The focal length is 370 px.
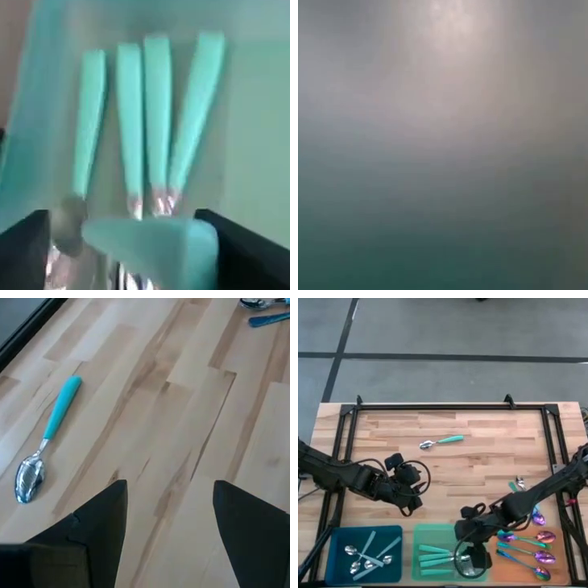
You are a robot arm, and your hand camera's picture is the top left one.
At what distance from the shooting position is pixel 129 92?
10.26 inches

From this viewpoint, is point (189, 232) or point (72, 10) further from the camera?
point (72, 10)

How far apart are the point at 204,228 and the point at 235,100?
182mm

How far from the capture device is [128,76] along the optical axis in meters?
0.26

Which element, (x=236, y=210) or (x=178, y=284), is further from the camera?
(x=236, y=210)

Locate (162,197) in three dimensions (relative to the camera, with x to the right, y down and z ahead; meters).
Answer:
(0.010, 0.033, 0.233)

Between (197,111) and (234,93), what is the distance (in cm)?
3.0

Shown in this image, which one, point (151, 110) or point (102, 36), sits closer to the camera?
point (151, 110)

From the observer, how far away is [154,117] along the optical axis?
0.25m

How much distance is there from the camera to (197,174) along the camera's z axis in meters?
0.25

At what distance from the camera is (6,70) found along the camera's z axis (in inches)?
47.72

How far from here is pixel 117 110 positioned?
0.27 meters

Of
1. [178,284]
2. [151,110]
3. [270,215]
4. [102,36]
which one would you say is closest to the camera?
[178,284]

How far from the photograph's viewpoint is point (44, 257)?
91 millimetres

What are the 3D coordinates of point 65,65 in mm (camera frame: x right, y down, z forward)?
(-62, -61, 283)

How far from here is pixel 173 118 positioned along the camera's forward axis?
0.26 m

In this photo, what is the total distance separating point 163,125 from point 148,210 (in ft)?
0.19

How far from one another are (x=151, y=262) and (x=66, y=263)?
0.16 metres

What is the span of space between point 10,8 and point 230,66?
1234mm

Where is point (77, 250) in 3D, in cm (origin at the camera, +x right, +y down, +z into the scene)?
(-4.5, 7.1, 24.1)

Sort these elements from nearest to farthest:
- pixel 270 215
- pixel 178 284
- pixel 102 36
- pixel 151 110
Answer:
pixel 178 284 < pixel 270 215 < pixel 151 110 < pixel 102 36

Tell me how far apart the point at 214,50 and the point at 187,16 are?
0.03m

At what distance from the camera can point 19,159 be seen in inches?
9.38
